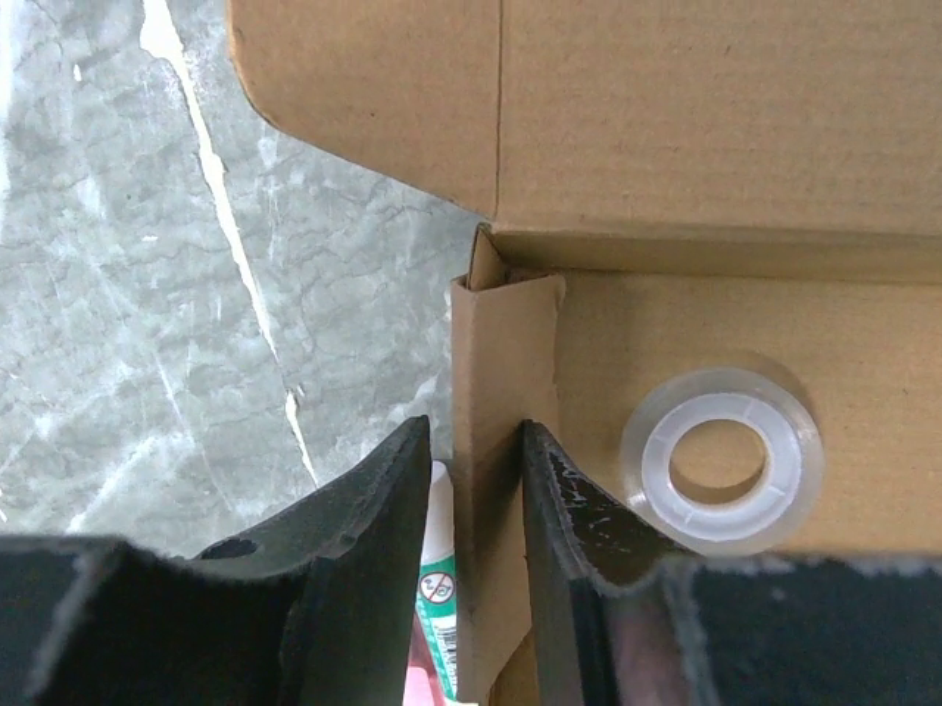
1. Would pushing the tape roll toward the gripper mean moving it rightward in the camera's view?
no
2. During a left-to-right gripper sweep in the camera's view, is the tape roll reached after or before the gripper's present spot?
after
